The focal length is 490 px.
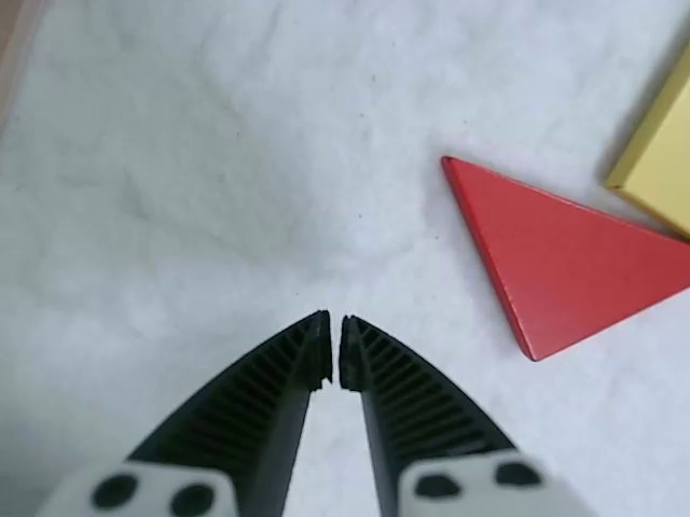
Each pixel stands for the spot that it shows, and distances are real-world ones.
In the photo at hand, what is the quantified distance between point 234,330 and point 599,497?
5.81 inches

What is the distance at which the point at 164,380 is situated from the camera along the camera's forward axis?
163 millimetres

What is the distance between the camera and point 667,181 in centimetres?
15.7

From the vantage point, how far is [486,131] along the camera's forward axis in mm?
158

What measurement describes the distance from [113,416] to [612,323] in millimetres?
169

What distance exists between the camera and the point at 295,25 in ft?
0.483

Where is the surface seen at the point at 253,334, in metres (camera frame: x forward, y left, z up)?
(0.163, 0.028, -0.028)

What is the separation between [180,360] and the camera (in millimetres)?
162

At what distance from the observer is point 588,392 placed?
0.176 m

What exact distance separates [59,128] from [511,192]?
139 millimetres

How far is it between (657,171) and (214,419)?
0.151 m

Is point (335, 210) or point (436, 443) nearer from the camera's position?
point (436, 443)

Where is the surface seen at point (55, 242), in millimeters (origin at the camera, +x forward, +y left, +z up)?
(154, 89, 3)

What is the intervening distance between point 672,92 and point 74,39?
18.3cm

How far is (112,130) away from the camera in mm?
149

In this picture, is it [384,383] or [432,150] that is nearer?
[384,383]

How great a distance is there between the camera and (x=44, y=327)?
157 millimetres

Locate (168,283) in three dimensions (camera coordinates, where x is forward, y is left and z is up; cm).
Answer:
(15.8, 5.5, -1.0)

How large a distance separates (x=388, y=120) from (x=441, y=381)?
0.284 feet

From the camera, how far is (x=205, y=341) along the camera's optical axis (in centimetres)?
16.2
